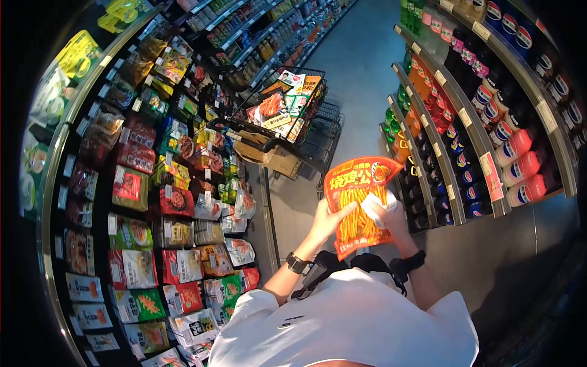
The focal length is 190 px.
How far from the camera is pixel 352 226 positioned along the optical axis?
0.48 m

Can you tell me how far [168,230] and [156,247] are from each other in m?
0.26

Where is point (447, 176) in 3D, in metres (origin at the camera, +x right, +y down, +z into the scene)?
(0.627, -0.049, 0.662)

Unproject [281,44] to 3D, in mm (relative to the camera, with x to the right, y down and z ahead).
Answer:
(-284, -1609, 1637)

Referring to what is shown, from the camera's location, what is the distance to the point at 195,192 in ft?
3.66

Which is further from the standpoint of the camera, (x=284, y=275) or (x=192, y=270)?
(x=192, y=270)

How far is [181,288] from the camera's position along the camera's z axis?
736mm

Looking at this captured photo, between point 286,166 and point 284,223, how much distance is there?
32.59 inches

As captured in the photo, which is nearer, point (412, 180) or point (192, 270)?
point (192, 270)

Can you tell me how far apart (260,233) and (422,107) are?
4.848ft

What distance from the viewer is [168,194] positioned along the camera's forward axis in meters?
0.74

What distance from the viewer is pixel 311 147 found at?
1.41 metres

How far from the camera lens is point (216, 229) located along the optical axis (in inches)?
45.64

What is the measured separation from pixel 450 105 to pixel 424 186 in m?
0.55

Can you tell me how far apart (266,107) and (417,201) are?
1116mm

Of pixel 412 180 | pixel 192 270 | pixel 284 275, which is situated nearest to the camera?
pixel 284 275

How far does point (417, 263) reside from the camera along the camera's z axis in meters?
0.38

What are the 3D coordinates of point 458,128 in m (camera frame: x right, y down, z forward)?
(0.596, -0.236, 0.533)

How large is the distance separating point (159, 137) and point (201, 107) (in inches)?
24.74

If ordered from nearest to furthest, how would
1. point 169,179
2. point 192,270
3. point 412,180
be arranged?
point 192,270 < point 169,179 < point 412,180

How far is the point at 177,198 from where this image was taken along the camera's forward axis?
0.86 m

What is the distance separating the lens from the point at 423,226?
105.3 cm
